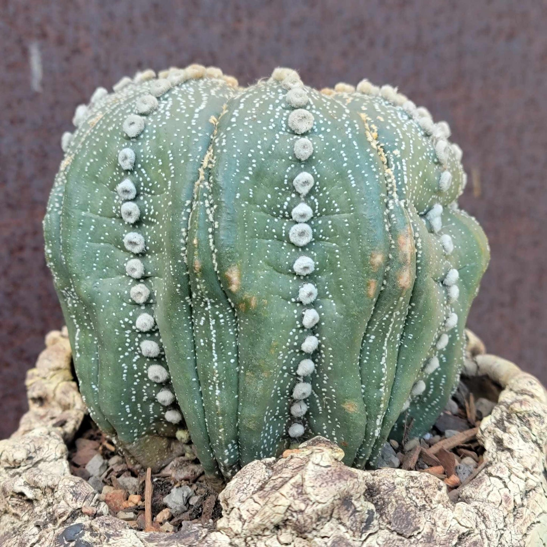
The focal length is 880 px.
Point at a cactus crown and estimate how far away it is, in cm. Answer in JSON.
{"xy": [261, 265], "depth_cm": 23.6}
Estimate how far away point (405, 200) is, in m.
0.244
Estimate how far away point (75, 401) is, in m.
0.304
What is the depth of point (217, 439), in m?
0.249
